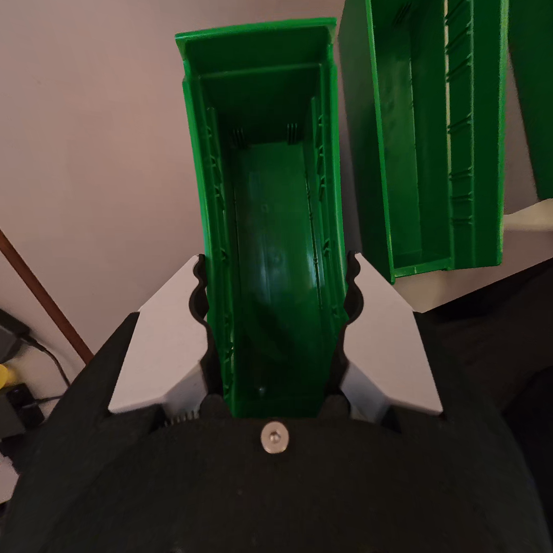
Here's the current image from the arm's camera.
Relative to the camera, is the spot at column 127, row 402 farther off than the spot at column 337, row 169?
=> No
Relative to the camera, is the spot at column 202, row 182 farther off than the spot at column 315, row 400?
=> No
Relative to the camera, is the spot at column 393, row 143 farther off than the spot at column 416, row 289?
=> No
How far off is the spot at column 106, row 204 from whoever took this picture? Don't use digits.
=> Three hundred three millimetres
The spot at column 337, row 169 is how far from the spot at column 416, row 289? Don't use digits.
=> Two hundred sixty-one millimetres
